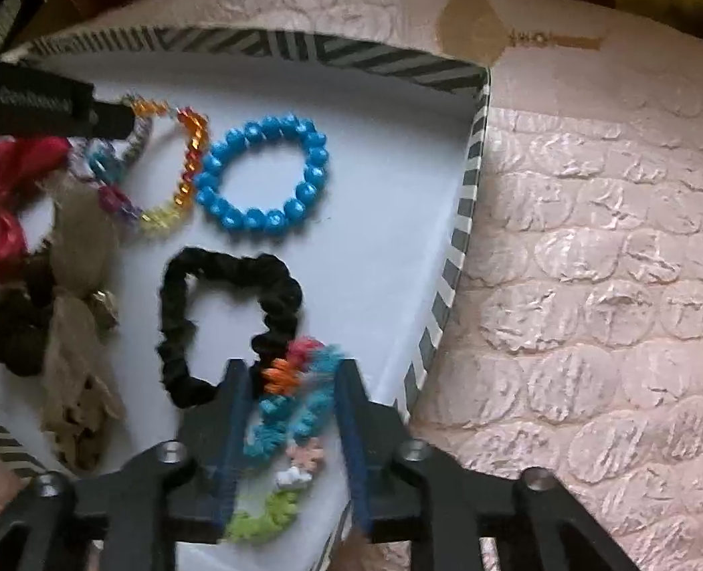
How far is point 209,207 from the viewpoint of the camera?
16.9cm

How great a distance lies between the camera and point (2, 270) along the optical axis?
0.540 feet

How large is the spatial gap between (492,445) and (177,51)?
25.1 centimetres

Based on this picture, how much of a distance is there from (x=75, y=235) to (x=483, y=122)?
0.170m

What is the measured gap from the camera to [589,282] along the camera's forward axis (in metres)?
0.155

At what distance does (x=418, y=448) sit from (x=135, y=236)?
160mm

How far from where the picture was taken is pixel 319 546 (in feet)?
0.412

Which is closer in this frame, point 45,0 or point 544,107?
point 544,107

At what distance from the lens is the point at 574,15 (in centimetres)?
18.5

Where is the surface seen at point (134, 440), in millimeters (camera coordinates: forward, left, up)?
(142, 85, -65)

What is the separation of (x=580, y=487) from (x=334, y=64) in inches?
8.36

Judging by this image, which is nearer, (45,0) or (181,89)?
(181,89)

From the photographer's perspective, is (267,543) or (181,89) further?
(181,89)

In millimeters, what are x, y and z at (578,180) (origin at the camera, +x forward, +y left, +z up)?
(171, -111, 47)

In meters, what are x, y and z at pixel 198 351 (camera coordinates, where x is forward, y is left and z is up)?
(0.154, 0.060, -0.027)

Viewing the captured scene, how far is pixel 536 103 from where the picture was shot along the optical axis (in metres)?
0.186

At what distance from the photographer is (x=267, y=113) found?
0.189 meters

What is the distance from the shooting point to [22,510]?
0.152 feet

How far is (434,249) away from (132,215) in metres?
0.137

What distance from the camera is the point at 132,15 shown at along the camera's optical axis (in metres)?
0.209

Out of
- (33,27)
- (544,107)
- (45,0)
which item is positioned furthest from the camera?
(45,0)

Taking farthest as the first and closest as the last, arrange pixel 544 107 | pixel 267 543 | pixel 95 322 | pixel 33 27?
pixel 33 27 > pixel 544 107 > pixel 95 322 > pixel 267 543

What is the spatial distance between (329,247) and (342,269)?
1.1cm
